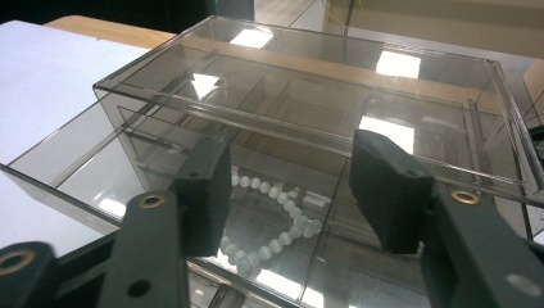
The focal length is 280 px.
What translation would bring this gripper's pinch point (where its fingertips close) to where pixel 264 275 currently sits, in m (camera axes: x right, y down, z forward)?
(-0.013, 0.077, 0.079)

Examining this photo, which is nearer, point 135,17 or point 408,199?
point 408,199

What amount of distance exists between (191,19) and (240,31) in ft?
4.339

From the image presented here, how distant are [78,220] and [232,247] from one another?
0.332 ft

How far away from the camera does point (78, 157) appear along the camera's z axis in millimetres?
161

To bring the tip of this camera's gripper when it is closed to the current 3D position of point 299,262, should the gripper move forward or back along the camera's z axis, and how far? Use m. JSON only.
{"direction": "forward", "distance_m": 0.086}

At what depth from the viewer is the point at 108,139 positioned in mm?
177

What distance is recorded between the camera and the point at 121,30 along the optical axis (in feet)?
1.762

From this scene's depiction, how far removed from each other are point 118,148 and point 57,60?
333 mm

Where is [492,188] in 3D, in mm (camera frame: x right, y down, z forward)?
(85, 13, 106)

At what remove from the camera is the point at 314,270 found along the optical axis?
0.640 ft

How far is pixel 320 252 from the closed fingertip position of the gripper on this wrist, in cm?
11.4

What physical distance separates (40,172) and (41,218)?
0.109 meters

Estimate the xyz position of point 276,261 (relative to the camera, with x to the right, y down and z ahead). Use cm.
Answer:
(0.4, 7.7, 19.9)

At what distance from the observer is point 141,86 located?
0.172 metres

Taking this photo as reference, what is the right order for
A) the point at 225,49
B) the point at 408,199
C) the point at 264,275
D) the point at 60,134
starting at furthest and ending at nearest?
the point at 225,49 → the point at 264,275 → the point at 60,134 → the point at 408,199

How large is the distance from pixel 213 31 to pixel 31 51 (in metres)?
0.379

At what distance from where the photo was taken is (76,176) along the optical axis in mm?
163

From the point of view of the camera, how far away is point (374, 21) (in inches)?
51.83

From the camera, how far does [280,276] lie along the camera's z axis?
0.191m

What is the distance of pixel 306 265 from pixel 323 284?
0.68 inches

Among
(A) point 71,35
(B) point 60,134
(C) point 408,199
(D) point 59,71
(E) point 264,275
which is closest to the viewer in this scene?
(C) point 408,199

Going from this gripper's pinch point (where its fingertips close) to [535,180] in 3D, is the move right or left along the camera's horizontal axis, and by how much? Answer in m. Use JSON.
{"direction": "right", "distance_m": 0.103}

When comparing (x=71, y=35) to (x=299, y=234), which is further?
(x=71, y=35)

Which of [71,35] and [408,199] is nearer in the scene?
[408,199]

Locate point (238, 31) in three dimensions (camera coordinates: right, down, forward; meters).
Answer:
(-0.028, -0.103, 0.233)

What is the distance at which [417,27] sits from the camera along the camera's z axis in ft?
4.174
